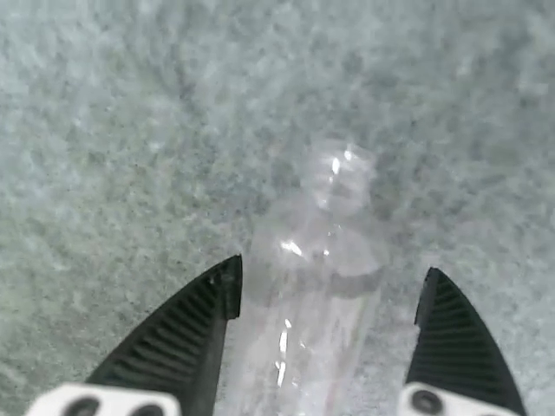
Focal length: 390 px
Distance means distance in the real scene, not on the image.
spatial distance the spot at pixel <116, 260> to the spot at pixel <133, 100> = 6.0 centimeters
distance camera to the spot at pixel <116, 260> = 14.7 centimeters
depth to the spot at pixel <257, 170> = 13.3 centimeters
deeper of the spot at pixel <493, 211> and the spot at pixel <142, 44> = The spot at pixel <493, 211>
